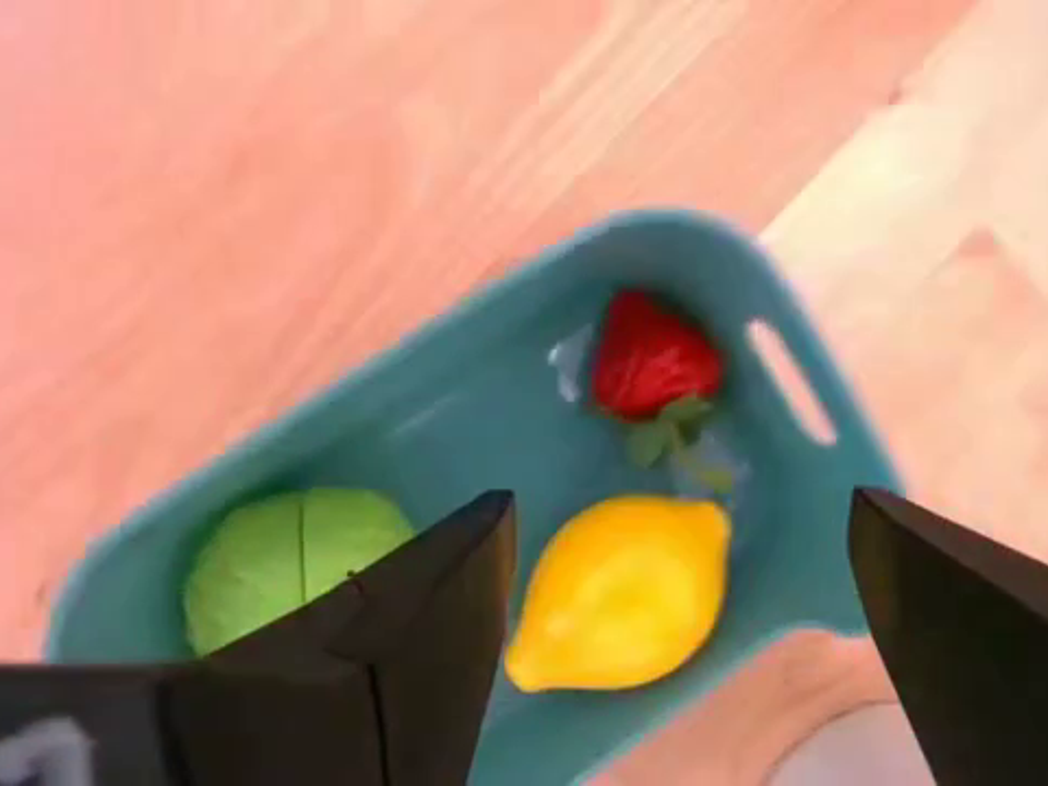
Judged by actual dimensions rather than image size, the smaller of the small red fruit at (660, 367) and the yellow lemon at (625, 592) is the small red fruit.
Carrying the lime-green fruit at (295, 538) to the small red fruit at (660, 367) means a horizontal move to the right in the frame.
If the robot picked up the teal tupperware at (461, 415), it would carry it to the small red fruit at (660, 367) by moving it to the right in the frame.
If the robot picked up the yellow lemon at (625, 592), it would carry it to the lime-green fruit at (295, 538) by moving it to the left in the frame.
